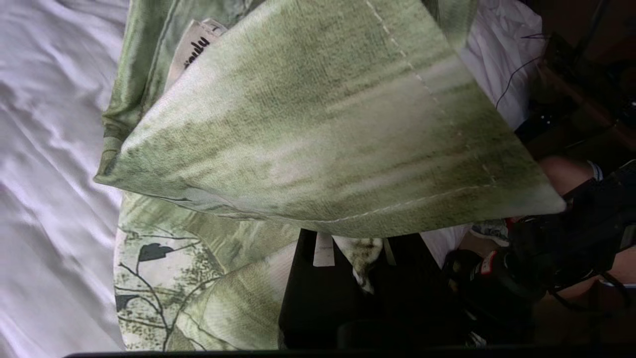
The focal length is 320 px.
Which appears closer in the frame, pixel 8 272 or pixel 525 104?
pixel 8 272

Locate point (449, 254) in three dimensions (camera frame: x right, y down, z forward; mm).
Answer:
(225, 124, 554)

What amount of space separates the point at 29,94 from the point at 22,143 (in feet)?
0.244

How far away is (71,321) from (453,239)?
55.5 cm

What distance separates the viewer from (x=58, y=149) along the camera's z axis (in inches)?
13.60

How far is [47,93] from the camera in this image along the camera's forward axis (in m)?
0.378

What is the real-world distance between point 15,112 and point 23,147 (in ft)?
0.165

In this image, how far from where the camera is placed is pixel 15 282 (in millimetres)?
275

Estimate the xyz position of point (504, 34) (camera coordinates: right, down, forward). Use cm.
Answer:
(74.6, -60.2, 128.5)

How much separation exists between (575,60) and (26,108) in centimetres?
135.5

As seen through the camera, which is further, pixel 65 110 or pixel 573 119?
pixel 573 119

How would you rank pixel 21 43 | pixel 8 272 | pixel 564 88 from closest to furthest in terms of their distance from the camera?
pixel 8 272 → pixel 21 43 → pixel 564 88

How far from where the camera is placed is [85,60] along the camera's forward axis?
42.2 cm

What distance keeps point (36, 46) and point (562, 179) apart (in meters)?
1.322

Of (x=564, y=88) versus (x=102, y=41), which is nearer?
(x=102, y=41)

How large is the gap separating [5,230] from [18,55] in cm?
23.2

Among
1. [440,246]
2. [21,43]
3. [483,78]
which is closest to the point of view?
[21,43]

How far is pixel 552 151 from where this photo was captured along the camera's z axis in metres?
1.125

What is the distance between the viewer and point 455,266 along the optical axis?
52.5cm

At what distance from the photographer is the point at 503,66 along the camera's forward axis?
1.111 m

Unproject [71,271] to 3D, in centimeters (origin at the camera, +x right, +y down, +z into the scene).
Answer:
(-23.1, 8.2, 29.5)

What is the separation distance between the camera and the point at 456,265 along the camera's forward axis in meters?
0.526

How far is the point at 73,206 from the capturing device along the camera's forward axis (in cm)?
32.4
